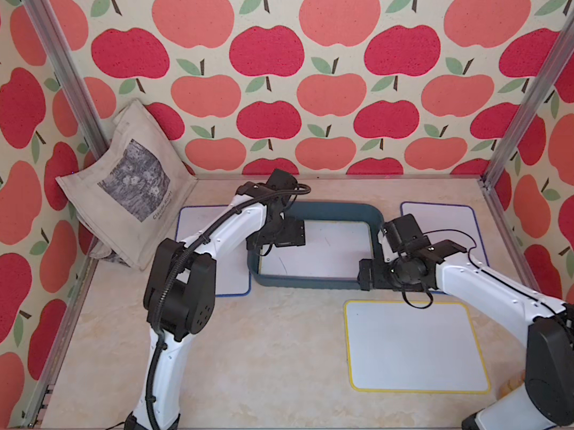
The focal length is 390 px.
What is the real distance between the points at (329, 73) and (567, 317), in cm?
76.6
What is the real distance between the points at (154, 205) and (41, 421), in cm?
53.2
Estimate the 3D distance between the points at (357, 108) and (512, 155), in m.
0.490
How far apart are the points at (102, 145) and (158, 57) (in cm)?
32.5
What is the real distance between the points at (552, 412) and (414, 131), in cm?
84.1
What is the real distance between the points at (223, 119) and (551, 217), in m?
0.904
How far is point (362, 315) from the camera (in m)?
0.940
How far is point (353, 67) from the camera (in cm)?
100.5
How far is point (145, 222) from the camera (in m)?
1.029
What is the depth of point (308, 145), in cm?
118.0
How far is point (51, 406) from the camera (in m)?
0.818
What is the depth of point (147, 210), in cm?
103.9
